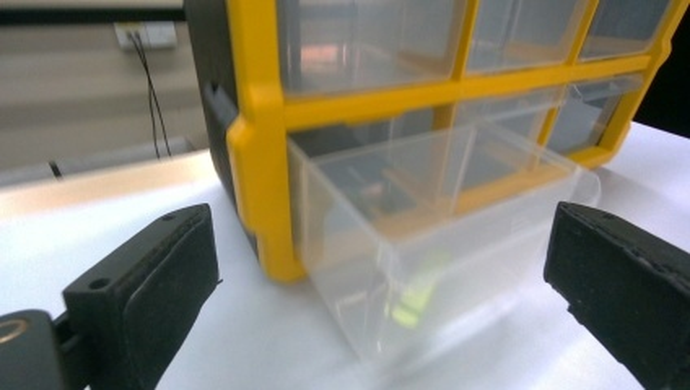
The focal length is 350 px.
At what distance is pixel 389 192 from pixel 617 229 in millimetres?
143

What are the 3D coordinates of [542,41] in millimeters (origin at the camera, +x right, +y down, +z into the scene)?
(141, -110, 251)

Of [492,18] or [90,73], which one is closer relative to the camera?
[492,18]

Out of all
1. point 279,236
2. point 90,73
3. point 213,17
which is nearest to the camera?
point 213,17

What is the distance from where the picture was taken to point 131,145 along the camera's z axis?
1162 mm

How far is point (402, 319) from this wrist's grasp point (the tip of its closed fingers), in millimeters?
68

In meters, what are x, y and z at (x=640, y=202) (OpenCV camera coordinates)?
(0.283, 0.007, 0.336)

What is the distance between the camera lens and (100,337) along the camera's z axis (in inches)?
2.25

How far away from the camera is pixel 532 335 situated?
0.209 meters

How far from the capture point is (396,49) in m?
0.194

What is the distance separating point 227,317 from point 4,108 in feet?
3.877

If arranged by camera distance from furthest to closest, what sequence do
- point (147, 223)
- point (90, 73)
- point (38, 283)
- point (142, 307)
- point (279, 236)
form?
point (90, 73) → point (147, 223) → point (38, 283) → point (279, 236) → point (142, 307)

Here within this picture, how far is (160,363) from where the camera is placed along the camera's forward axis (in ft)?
0.220

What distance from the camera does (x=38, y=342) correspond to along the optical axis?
0.051 metres

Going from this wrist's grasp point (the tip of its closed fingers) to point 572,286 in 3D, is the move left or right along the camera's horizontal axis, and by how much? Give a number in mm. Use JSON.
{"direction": "right", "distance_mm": 44}

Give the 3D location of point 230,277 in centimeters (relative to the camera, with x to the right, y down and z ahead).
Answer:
(-7.6, 5.4, 23.5)

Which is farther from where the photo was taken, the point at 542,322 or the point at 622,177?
the point at 622,177

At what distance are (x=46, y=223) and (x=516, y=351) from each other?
343mm

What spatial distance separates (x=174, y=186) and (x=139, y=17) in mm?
607

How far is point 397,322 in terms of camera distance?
158mm

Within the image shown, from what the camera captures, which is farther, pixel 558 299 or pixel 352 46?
pixel 558 299

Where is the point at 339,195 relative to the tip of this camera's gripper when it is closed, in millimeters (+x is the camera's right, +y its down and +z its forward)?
(-12, -7, 25)

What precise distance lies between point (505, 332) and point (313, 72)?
185 millimetres

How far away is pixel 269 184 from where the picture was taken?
17.9 cm

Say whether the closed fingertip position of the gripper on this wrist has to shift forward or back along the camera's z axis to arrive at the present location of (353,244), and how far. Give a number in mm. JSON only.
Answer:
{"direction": "forward", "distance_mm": 23}

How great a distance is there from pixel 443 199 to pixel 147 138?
1.203 metres

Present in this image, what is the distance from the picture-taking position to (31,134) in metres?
1.015
